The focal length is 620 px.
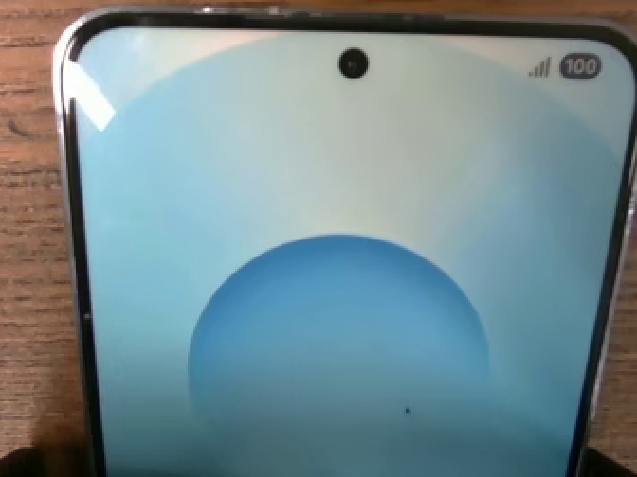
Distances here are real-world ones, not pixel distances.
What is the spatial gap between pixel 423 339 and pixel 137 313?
3.8 cm

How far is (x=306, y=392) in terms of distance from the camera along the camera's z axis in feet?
0.274

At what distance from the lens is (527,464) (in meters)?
0.088

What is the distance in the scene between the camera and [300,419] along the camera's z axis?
0.084 metres

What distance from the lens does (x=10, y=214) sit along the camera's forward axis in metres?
0.084

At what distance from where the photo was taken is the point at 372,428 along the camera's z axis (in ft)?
0.279

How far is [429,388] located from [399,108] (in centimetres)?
3.8

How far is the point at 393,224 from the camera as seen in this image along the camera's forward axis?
0.078m

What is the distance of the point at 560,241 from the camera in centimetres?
8.0

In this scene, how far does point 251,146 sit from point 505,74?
0.104ft

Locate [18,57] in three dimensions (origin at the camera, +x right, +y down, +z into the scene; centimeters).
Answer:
(-3.8, -2.3, 7.8)

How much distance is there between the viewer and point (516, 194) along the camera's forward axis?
0.078 meters

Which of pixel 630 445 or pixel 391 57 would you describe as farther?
pixel 630 445

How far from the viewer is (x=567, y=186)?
0.079 meters

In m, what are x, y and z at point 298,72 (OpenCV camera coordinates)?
(-0.002, -0.020, 0.074)

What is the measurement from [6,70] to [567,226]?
0.075 meters

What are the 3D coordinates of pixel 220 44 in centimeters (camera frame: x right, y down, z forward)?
(-1.2, -2.3, 7.3)

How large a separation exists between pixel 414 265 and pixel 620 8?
41 mm
